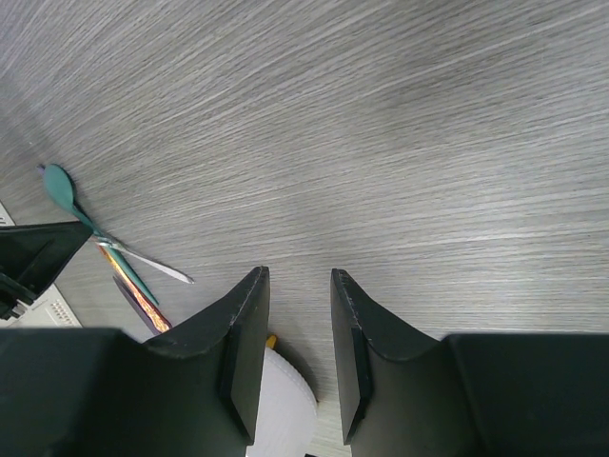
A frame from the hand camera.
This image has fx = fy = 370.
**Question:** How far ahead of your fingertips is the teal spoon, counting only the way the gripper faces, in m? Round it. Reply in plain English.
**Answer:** It's 0.17 m.

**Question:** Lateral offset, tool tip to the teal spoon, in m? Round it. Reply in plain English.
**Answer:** Probably 0.23 m to the left.

